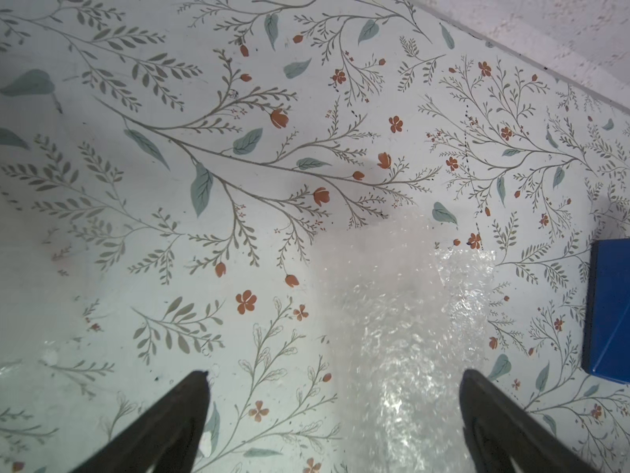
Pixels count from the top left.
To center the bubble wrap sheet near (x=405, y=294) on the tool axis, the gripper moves 5.6 cm right and 6.7 cm down.
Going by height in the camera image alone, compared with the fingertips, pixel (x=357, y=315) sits higher.
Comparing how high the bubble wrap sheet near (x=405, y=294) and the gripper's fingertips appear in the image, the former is higher.
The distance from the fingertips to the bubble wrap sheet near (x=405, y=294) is 15.6 cm.
